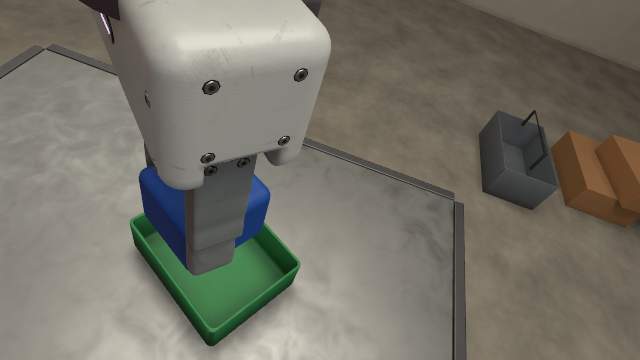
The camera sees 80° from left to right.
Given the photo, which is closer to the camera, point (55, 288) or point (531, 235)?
point (55, 288)

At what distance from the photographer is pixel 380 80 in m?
2.69

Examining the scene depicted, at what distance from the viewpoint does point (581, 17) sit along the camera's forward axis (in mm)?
3861

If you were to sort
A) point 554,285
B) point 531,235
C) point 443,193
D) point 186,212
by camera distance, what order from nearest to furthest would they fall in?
point 186,212 < point 443,193 < point 554,285 < point 531,235

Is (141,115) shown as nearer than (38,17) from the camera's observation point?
Yes

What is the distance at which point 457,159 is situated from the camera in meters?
2.35

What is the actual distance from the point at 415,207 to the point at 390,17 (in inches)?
117.37

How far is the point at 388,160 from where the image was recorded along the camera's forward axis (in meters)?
2.19

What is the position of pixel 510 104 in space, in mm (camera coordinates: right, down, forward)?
(1482, -587, 2947)

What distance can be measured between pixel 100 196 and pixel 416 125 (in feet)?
6.90

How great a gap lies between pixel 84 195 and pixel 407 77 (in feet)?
8.28

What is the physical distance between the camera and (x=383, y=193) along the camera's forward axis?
0.84 meters

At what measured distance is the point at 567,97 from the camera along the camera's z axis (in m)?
3.27

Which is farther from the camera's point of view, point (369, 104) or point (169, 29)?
point (369, 104)

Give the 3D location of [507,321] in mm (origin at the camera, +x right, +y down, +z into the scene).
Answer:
(848, 640, 1713)

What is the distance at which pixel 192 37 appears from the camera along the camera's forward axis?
0.263ft

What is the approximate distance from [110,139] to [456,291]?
29.00 inches

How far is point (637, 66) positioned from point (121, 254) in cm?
524.7

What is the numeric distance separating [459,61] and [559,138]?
988 millimetres

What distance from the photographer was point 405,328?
65.5 centimetres

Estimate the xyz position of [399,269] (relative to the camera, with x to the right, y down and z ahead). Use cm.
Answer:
(15.3, 17.2, 72.7)

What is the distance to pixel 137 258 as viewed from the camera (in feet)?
2.01

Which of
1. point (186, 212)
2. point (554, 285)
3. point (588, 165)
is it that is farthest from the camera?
point (588, 165)
